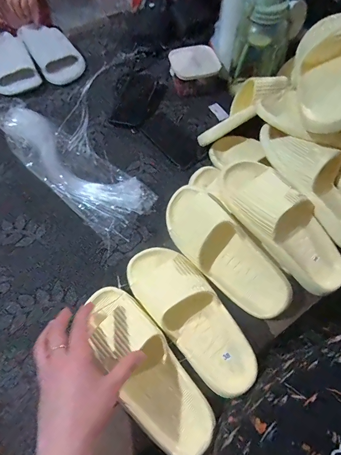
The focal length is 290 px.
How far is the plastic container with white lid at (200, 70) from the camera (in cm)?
70.1
